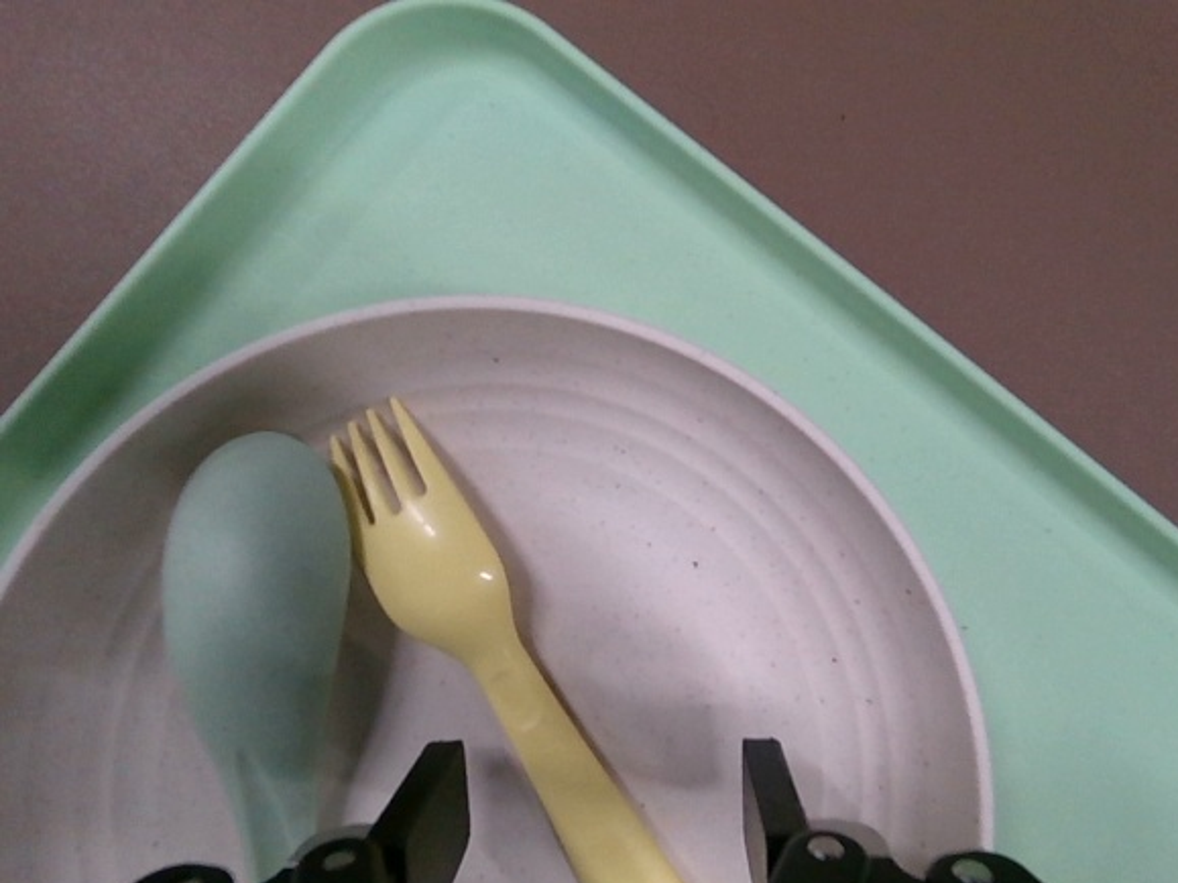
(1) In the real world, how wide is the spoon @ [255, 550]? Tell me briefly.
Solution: About 30 millimetres.
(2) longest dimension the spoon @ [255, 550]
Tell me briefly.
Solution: close to 71 millimetres
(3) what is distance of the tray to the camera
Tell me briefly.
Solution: It's 184 millimetres away.
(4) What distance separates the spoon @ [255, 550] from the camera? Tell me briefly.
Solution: About 146 millimetres from the camera.
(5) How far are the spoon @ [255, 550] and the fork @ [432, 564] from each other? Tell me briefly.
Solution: Around 32 millimetres.
